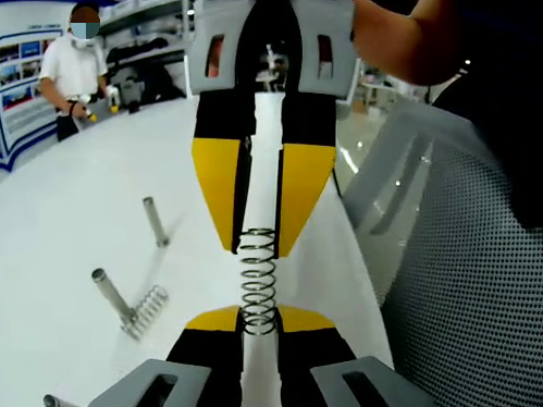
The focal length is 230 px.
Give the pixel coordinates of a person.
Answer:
(73, 68)

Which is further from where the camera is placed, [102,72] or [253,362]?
[102,72]

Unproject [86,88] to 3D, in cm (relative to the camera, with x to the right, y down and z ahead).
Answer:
(-109.6, -69.2, 92.1)

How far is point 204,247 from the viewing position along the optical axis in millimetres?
233

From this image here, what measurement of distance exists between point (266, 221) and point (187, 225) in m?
0.094

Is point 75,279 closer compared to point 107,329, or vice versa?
point 107,329

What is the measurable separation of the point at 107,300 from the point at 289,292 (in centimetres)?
17.1

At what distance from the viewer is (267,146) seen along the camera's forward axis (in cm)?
50.0

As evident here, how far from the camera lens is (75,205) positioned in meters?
0.293

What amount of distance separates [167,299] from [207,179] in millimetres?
143

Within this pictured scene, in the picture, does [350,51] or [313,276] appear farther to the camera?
[313,276]

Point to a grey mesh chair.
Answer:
(443, 259)

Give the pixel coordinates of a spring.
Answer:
(257, 280)

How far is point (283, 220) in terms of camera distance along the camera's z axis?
0.090m

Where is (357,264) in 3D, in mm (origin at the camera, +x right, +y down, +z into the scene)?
(86, 61, 214)

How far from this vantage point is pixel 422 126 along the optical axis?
20.3 centimetres

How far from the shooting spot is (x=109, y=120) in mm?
1015

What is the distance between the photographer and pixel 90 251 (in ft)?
0.688

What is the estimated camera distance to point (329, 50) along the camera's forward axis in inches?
3.38

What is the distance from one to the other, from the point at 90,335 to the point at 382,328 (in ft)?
0.805
